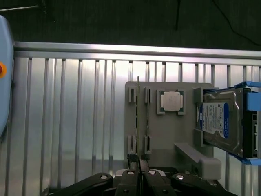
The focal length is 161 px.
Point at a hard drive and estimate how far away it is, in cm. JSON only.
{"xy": [220, 118], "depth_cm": 27.7}
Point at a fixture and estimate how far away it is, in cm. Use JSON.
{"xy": [163, 134], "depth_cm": 36.9}
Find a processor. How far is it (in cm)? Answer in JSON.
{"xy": [171, 100], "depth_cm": 35.9}
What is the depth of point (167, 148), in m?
0.369
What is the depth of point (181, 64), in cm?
38.9
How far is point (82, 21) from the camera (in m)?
1.254
